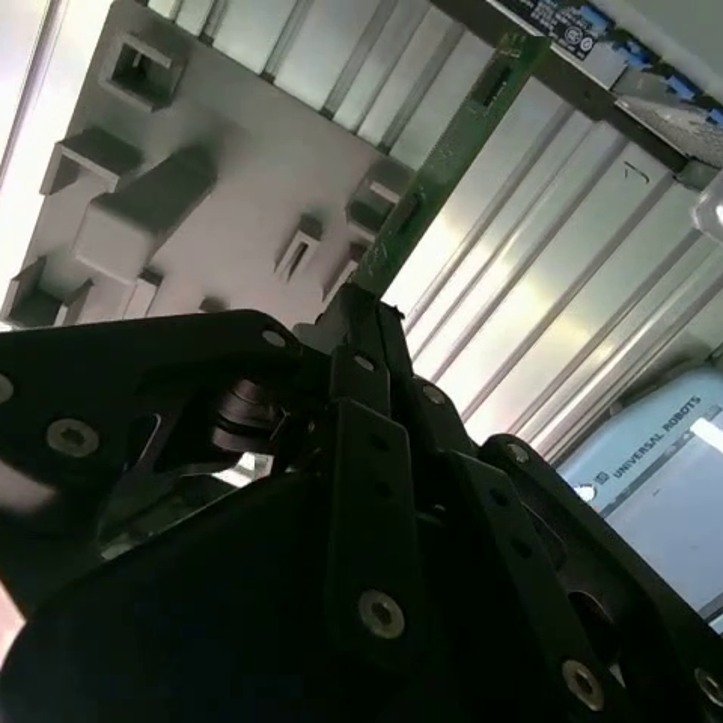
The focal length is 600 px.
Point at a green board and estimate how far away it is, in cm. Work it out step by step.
Location: (518, 53)
Opposite edges: (366, 290), (531, 36)
Size in pixels = √((531 − 366)² + (290 − 36)²) = 303 px
True size ≈ 8.5 cm
Distance from the camera = focal length × true size ÷ size in pixels = 600 × 8.5 ÷ 303 = 16.8 cm
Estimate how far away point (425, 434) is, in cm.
11.6
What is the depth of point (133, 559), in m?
0.07
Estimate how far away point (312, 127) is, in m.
0.35
